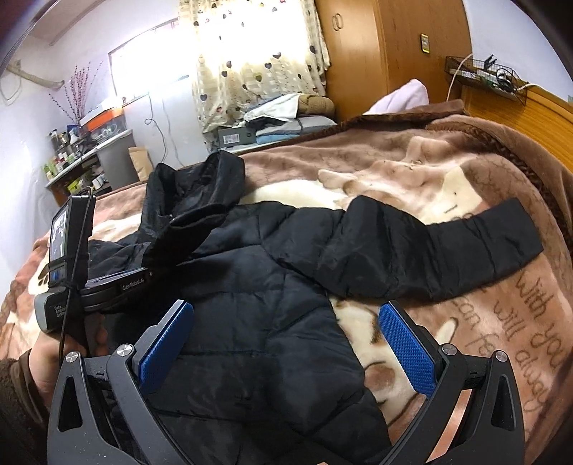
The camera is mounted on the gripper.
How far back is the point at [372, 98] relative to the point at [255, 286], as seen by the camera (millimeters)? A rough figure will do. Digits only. 464
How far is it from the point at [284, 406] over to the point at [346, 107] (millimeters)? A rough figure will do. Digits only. 1270
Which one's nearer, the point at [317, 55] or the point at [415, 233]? point at [415, 233]
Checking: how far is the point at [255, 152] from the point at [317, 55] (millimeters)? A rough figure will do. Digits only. 947
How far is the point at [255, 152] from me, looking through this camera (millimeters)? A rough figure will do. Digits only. 665
